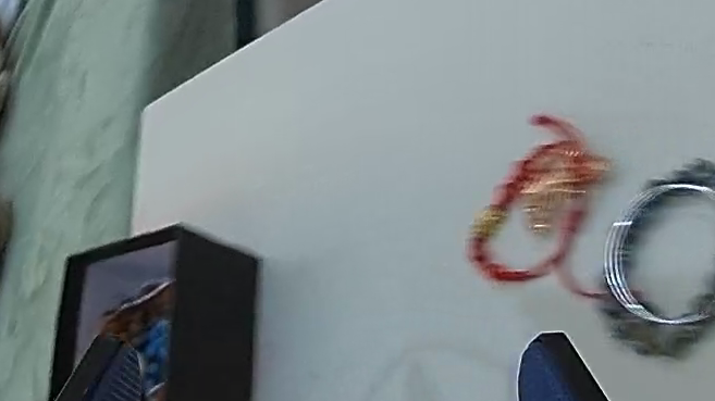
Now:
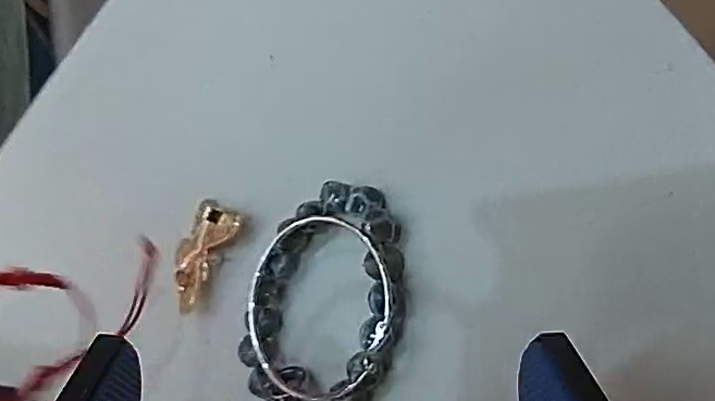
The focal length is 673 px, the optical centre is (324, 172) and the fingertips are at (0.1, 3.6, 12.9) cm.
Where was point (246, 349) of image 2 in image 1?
[609, 274]
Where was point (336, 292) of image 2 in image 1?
[687, 245]
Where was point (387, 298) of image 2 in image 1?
out of view
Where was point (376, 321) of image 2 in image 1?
out of view
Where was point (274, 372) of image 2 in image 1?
[628, 296]
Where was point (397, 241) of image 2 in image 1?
out of view
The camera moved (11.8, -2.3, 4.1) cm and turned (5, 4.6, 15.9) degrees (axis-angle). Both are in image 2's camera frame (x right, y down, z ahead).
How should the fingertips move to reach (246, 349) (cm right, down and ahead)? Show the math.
In image 1: (609, 274)
Lens distortion: noticeable, but triangulation still works here
With the camera's turn undone = (609, 274) rotated by (-5, -4.6, -15.9) degrees = (575, 256)
Parallax in x = 575 − 246 = 329 px
Pixels from centre = 575 − 324 = 251 px
Depth = (focal length × move right − pixels from centre × move ahead) ÷ parallax = (673 × 11.8 − 251 × 4.1) ÷ 329 = (7941.4 − 1029.1) ÷ 329 = 6912.3 ÷ 329 = 21.0 cm
Right of the camera ≈ -2.5 cm
Down from the camera ≈ 5.7 cm
From the fingertips = (right, down, depth) − fingertips = (-2.5, 5.7, 21.0) − (0.1, 3.6, 12.9) = (-2.6, 2.1, 8.1) cm
Between the fingers? no
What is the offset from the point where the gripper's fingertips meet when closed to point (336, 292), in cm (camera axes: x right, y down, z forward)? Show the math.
In image 1: (687, 245)
Lens distortion: too large to triangulate
Depth by eye ≈ 18.9 cm
Right of the camera = (x − centre x) × depth ÷ focal length = (336 − 324) × 18.9 ÷ 673 = 0.3 cm
Down from the camera = (y − centre y) × depth ÷ focal length = (292 − 172) × 18.9 ÷ 673 = 3.4 cm
From the fingertips = (right, down, depth) − fingertips = (0.3, 3.4, 18.9) − (0.1, 3.6, 12.9) = (0.2, -0.2, 6.0) cm
Between the fingers? no
